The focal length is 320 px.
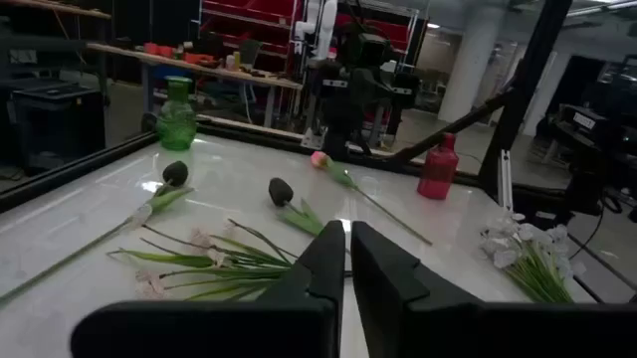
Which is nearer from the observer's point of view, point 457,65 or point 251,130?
point 251,130

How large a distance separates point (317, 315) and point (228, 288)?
0.31 meters

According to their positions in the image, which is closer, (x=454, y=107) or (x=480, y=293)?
(x=480, y=293)

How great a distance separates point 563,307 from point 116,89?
18.027ft

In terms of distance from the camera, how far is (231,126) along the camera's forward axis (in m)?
0.81

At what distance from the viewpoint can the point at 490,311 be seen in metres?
0.04

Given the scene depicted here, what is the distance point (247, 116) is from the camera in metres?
3.75

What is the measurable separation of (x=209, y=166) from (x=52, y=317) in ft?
1.19

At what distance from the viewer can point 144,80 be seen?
3.15 m

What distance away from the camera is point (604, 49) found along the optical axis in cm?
459.1

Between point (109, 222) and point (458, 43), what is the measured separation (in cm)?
567.3

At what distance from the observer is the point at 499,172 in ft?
2.34

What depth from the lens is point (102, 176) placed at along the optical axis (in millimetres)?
480

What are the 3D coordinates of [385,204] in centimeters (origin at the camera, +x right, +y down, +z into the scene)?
(11.7, 4.0, 58.1)

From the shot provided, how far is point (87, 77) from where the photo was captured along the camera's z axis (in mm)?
3883

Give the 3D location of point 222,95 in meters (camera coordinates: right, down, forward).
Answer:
(-1.188, -1.042, 3.891)

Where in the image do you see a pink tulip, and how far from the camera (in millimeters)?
(318, 160), 690 millimeters

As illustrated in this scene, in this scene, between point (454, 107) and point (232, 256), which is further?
point (454, 107)
